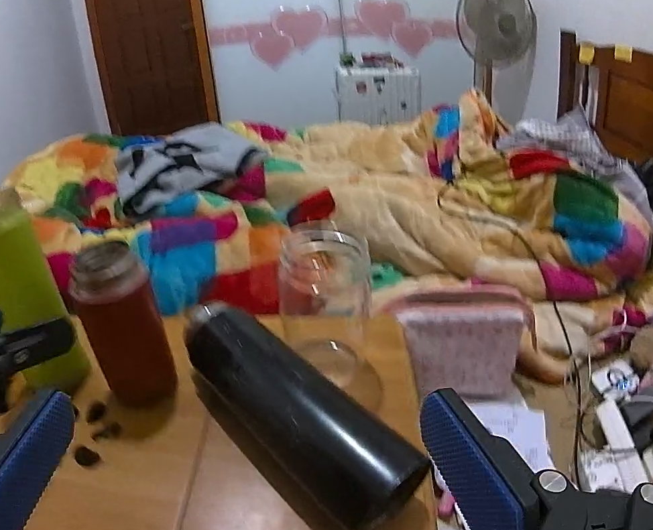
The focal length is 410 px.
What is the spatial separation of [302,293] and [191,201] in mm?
527

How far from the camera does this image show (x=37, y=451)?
0.07m

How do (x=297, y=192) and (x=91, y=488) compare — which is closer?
(x=91, y=488)

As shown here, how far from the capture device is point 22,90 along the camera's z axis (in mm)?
1646

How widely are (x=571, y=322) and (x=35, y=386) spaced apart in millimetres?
717

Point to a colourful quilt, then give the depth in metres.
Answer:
(387,208), 0.652 metres

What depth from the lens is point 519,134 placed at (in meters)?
0.73

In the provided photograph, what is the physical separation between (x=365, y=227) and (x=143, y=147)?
22.36 inches

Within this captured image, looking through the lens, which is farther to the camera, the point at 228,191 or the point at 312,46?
the point at 312,46

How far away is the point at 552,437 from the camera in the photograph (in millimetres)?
469

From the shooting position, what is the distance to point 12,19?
1456 millimetres

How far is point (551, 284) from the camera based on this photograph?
61.4 cm

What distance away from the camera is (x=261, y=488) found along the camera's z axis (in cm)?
24.4

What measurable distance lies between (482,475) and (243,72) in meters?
2.22

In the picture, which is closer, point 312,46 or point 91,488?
point 91,488

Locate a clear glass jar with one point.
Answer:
[324, 302]

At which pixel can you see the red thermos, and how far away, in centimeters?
[126,329], 26.4 centimeters

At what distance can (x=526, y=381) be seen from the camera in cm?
55.7

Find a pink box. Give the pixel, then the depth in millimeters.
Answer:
(461,342), 489 millimeters

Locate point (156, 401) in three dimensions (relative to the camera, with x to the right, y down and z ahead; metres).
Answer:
(-0.135, 0.112, 0.304)

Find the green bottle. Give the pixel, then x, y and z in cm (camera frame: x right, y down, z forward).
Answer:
(19, 289), at (-22.5, 1.7, 24.6)

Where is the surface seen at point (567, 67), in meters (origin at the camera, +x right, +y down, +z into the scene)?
(0.948, -0.728, 1.246)
